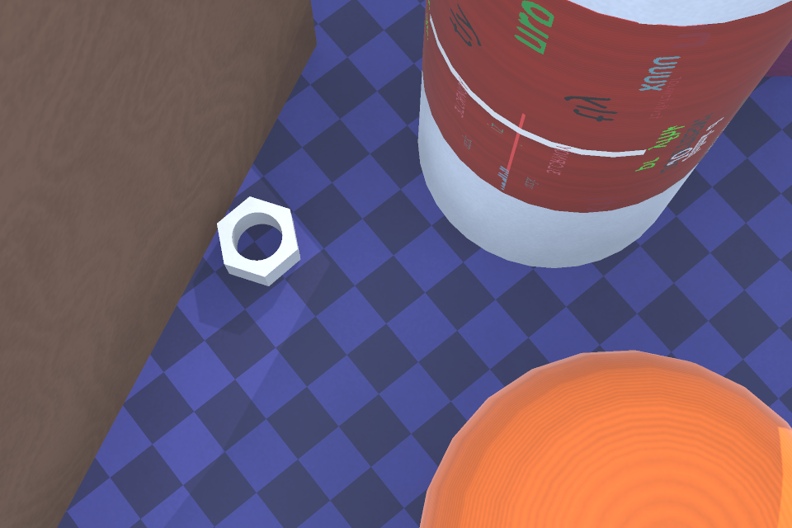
the nut seen at (247, 219) camera distance - 249 mm
the surface at (369, 512) camera depth - 238 mm
depth reading for the surface at (661, 471) - 174 mm
distance from camera to the surface at (205, 208) - 239 mm
estimated depth of the surface at (662, 423) - 179 mm
3D dist the nut seen at (247, 219) to the surface at (1, 188) - 102 mm
